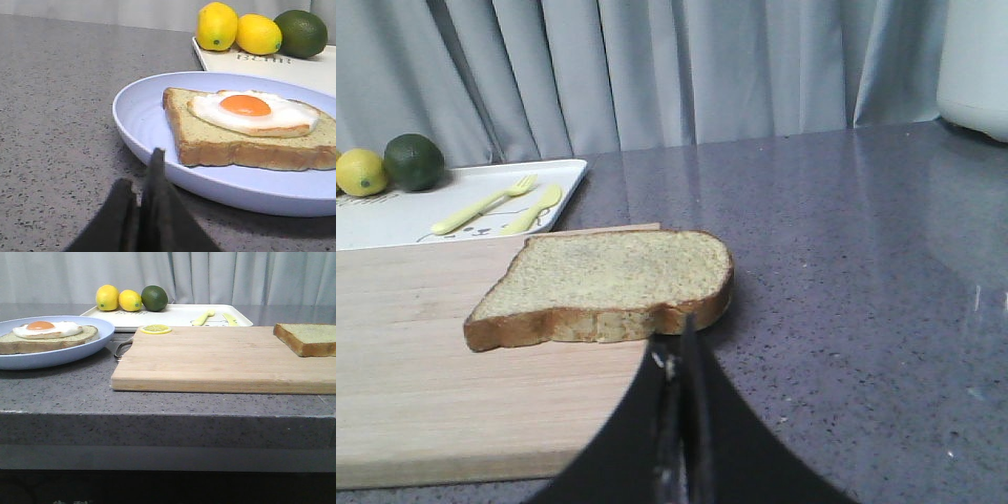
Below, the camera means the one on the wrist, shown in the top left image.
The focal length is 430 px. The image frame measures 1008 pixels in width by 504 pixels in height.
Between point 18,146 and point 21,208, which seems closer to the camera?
point 21,208

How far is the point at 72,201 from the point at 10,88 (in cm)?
20.9

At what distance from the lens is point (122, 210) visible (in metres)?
0.103

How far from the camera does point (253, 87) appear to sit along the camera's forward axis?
448 millimetres

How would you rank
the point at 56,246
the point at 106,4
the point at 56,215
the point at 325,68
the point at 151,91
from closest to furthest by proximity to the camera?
the point at 56,246, the point at 56,215, the point at 151,91, the point at 325,68, the point at 106,4

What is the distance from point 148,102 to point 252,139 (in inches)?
4.35

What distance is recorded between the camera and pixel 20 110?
387mm

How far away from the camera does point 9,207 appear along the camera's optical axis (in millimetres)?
258

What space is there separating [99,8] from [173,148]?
0.491m

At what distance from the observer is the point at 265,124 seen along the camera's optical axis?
335 mm

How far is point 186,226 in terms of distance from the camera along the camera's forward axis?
9.4 centimetres

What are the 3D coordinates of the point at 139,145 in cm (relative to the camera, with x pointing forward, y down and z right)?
(28.0, 1.3, -1.8)

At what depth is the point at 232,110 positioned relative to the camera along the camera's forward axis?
345 millimetres

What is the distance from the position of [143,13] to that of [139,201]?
0.543 metres

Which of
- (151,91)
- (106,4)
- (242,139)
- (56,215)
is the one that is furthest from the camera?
(106,4)

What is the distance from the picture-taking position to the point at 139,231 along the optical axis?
11.6 cm

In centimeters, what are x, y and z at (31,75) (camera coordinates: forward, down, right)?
(47.7, -5.6, -15.2)

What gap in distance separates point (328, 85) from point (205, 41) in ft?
0.592

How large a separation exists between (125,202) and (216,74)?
0.353 meters

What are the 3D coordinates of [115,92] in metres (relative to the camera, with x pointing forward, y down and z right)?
(0.456, -0.035, -0.056)

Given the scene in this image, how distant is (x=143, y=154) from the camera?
0.282m

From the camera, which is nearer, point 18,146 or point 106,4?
point 18,146
